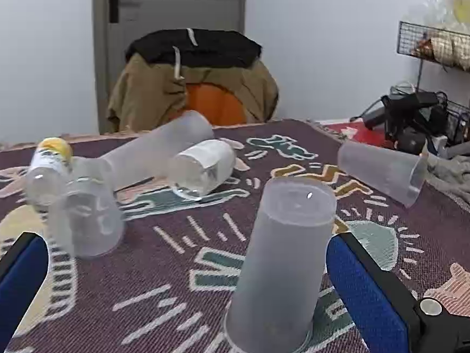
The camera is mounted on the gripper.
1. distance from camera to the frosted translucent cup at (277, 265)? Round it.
Looking through the camera, the frosted translucent cup at (277, 265) is about 21 centimetres away.
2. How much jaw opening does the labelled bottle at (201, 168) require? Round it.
The estimated width of the labelled bottle at (201, 168) is 7 centimetres.
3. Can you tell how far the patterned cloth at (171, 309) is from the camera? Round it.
Seen from the camera, the patterned cloth at (171, 309) lies at a depth of 30 centimetres.
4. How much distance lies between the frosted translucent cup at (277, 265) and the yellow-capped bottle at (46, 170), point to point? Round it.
The straight-line distance between the frosted translucent cup at (277, 265) and the yellow-capped bottle at (46, 170) is 34 centimetres.
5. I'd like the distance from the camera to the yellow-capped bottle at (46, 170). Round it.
The yellow-capped bottle at (46, 170) appears at a camera distance of 43 centimetres.
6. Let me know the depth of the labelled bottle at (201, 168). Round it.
The range from the camera to the labelled bottle at (201, 168) is 45 centimetres.
